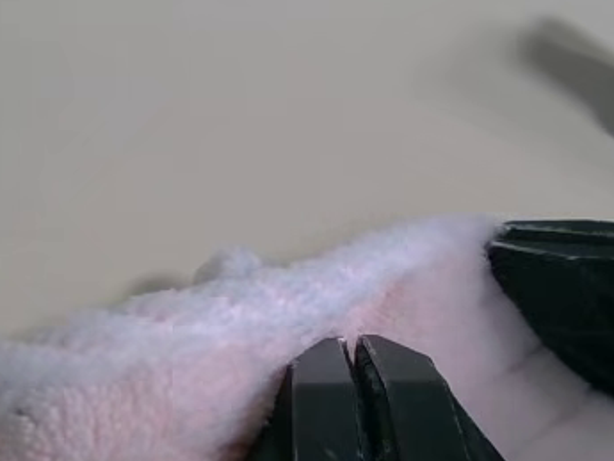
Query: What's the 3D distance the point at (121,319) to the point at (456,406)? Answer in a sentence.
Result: The Euclidean distance from the point at (121,319) to the point at (456,406) measures 38 millimeters.
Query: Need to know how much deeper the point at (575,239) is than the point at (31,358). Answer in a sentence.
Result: Relative to the camera, the point at (575,239) is deeper than the point at (31,358) by 57 millimeters.
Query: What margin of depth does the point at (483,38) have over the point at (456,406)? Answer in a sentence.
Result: Compared with the point at (456,406), the point at (483,38) is farther from the lens by 266 millimeters.
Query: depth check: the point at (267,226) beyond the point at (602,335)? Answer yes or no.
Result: Yes.
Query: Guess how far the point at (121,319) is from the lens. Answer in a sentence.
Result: From the lens, the point at (121,319) is about 79 millimeters away.
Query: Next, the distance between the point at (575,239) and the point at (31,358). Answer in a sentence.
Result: The actual distance between the point at (575,239) and the point at (31,358) is close to 97 millimeters.
